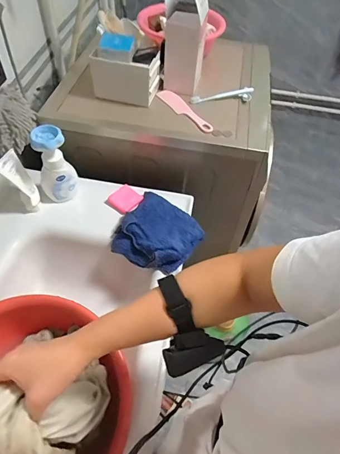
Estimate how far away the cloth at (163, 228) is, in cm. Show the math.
Opposite edges: (123, 216), (188, 259)
Actual size: about 18.3 cm
Size in the image = sqrt((188 - 123)^2 + (259 - 216)^2) = 78 px
Focal length: about 340 px
Distance = focal length * actual size / size in the image = 340 * 18.3 / 78 = 79.8 cm
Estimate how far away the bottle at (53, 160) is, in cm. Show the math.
Opposite edges: (44, 124), (64, 202)
Actual size: about 18.9 cm
Size in the image = sqrt((64 - 44)^2 + (202 - 124)^2) = 81 px
Distance = focal length * actual size / size in the image = 340 * 18.9 / 81 = 79.3 cm
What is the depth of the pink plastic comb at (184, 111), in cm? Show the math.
Opposite edges: (161, 90), (209, 133)
Actual size: about 17.6 cm
Size in the image = sqrt((209 - 161)^2 + (133 - 90)^2) = 64 px
Distance = focal length * actual size / size in the image = 340 * 17.6 / 64 = 93.5 cm
